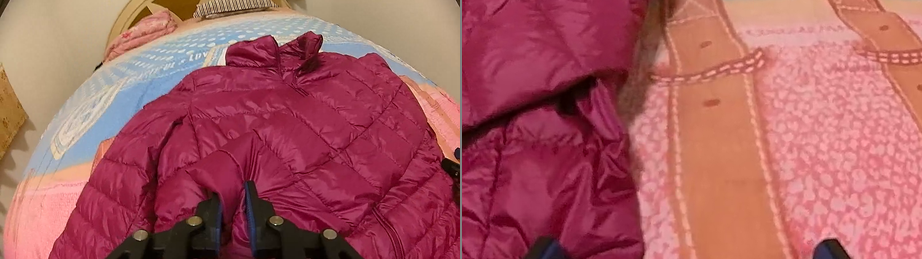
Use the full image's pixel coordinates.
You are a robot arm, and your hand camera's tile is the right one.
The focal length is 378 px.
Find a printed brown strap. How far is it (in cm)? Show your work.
Position in the image: (738, 191)
Opposite edges: (674, 194), (771, 177)
Size in pixels = sqrt((771 - 674)^2 + (194 - 177)^2) = 98 px
Real size ≈ 3.7 cm
Depth = focal length * real size / size in pixels = 378 * 3.7 / 98 = 14.3 cm
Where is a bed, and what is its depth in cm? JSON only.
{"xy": [879, 154], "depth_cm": 14.5}
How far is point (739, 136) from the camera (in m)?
0.16
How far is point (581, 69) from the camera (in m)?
0.14
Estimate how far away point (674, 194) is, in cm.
13.7
